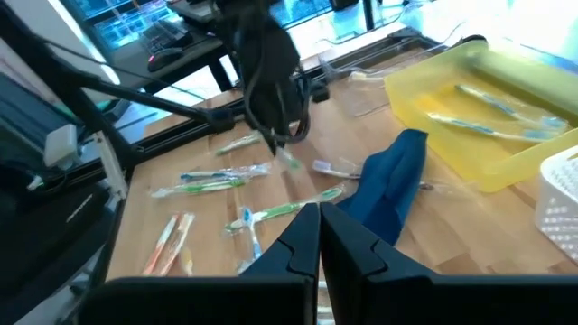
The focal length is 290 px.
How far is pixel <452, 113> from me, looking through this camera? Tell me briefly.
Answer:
Approximately 0.489m.
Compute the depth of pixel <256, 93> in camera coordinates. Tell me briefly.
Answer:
0.379m, roughly.
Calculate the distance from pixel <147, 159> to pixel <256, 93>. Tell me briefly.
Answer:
Around 0.426m, point to point.
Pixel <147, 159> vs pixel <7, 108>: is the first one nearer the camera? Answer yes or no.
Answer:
yes
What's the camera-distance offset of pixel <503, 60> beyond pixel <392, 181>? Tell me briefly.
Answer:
Roughly 0.096m farther from the camera.
